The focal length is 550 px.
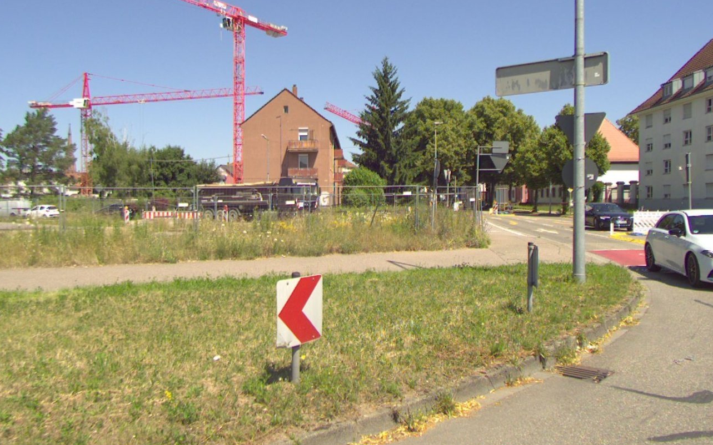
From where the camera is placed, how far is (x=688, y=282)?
1125 cm

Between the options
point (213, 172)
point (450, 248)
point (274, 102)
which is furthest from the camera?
point (213, 172)

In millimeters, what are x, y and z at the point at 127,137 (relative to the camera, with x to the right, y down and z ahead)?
(-30857, -10965, 71578)

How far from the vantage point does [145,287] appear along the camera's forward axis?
9267 millimetres

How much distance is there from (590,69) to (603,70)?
0.21 meters

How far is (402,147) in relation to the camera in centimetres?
6633

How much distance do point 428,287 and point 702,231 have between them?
5984 millimetres

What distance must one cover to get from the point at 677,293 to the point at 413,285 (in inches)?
177

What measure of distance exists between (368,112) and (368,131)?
2.45m

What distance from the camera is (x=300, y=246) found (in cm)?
1530

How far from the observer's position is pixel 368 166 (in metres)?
62.6

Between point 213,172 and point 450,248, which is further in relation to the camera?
point 213,172

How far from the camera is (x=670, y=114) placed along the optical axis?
65006 mm

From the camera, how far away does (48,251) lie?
12.7 metres

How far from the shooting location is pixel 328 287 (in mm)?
8980

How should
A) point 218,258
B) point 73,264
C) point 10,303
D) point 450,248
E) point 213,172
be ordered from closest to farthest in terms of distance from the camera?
point 10,303 → point 73,264 → point 218,258 → point 450,248 → point 213,172

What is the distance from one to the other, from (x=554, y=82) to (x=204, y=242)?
29.9 ft

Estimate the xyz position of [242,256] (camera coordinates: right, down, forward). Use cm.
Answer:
(-304, 85, 1440)

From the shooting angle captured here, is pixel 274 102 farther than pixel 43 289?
Yes

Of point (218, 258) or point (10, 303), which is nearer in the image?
point (10, 303)

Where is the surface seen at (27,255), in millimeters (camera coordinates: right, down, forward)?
(-7810, 767, 12494)

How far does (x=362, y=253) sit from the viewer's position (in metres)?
15.4

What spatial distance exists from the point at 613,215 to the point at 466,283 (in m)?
23.8
